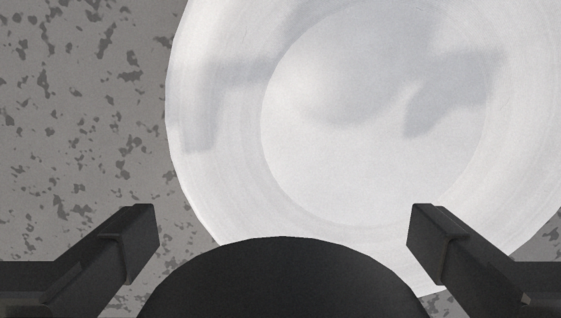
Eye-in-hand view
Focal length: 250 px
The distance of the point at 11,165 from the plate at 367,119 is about 252 mm.
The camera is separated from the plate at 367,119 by 165 mm.
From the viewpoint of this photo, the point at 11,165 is 182 mm away.
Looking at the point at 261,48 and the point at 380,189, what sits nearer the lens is the point at 261,48.
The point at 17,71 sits 163 mm from the camera.
